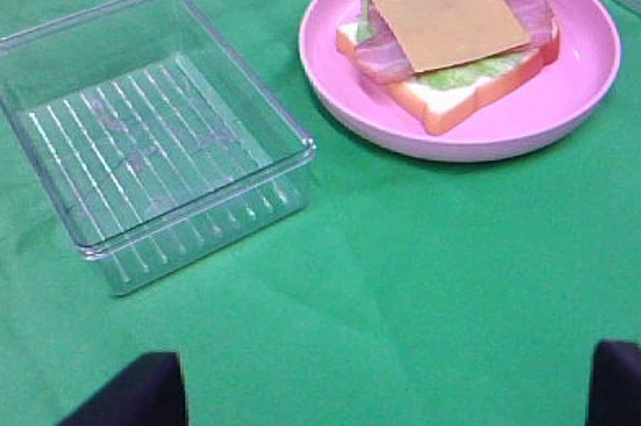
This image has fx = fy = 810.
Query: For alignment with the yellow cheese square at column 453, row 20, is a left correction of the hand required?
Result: no
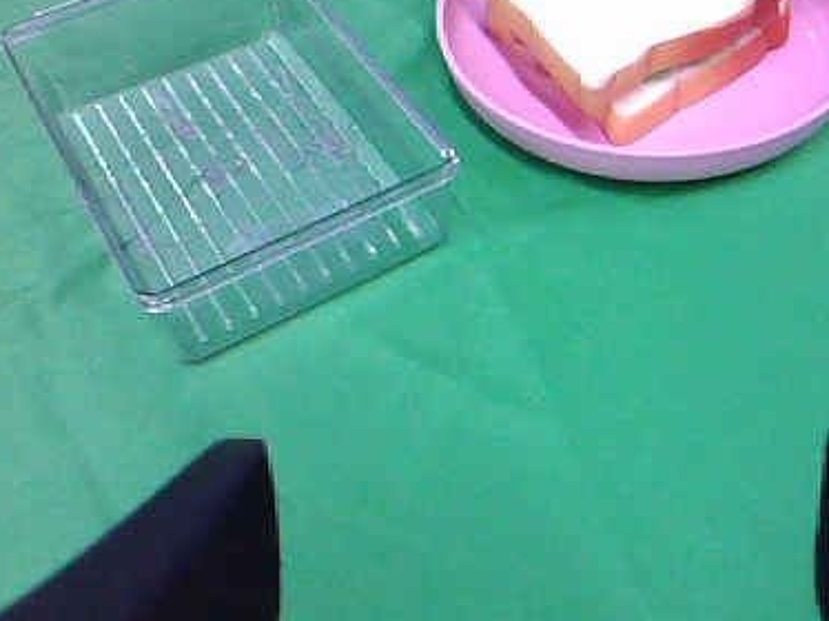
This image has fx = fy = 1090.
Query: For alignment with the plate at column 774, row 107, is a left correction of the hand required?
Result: no
